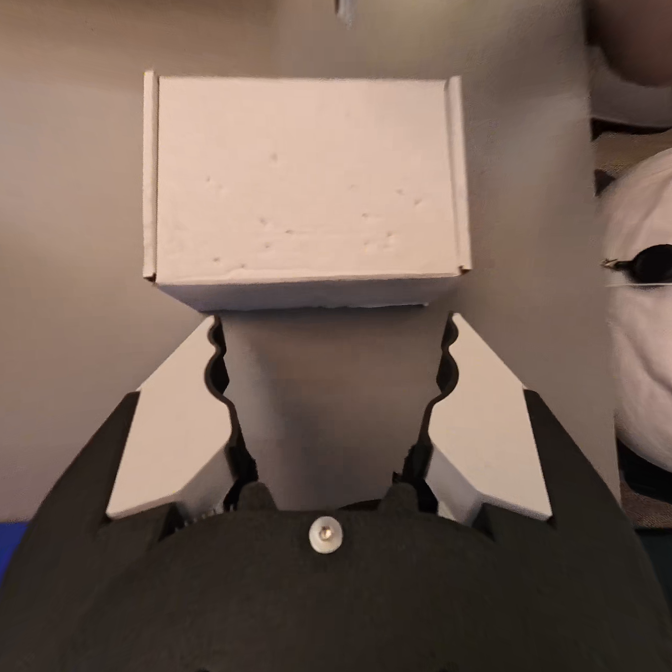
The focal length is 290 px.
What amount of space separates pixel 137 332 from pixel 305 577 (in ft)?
0.612

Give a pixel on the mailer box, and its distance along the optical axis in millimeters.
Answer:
(304, 178), 140 millimeters

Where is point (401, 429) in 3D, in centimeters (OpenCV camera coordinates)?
(4.2, 6.0, 18.5)

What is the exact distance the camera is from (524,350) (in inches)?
7.65

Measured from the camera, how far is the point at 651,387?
242 mm

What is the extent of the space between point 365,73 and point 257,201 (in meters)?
0.153

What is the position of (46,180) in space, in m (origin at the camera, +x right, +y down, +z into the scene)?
(-0.189, -0.102, 0.186)

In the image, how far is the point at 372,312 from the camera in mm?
191

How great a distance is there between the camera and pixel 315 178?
141mm

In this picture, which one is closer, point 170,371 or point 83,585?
point 83,585

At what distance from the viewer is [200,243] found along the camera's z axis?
13.5 cm

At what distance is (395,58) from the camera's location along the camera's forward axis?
208 mm

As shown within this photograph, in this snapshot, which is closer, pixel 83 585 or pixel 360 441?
pixel 83 585

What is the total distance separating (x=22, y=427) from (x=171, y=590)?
20.9 centimetres

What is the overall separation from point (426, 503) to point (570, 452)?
13.2cm

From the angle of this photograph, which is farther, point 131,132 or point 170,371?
point 131,132

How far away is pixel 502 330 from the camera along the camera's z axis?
195mm

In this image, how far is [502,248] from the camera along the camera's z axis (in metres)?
0.200
